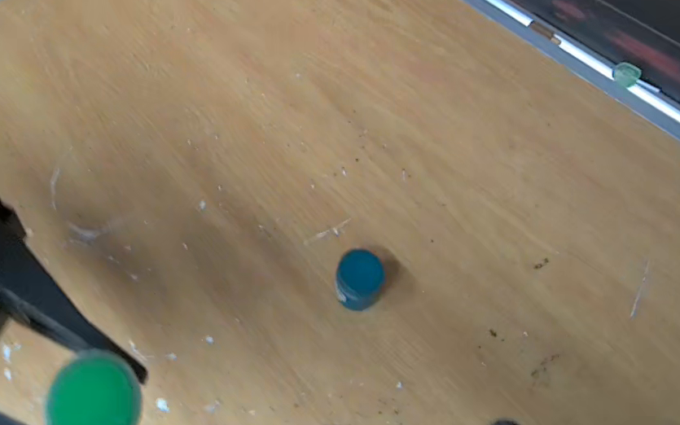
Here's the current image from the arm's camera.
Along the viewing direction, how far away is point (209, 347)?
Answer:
approximately 40.3 centimetres
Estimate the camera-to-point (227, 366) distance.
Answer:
approximately 40.0 centimetres
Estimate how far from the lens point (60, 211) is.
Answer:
approximately 43.4 centimetres
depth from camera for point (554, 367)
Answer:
approximately 43.3 centimetres
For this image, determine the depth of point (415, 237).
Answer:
approximately 46.7 centimetres
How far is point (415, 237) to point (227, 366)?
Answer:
approximately 17.7 centimetres
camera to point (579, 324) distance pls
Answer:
approximately 45.1 centimetres
